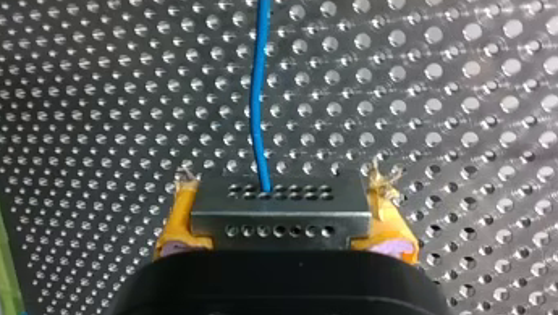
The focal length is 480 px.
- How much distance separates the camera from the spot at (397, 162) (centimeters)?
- Roughly 30.3 cm.
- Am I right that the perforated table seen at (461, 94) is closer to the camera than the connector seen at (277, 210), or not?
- no
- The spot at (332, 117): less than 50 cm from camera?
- yes
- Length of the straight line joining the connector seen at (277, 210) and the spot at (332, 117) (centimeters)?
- The distance is about 20.2 cm.
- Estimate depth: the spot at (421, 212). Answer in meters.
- It's about 0.308 m away.
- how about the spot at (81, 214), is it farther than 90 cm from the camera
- no
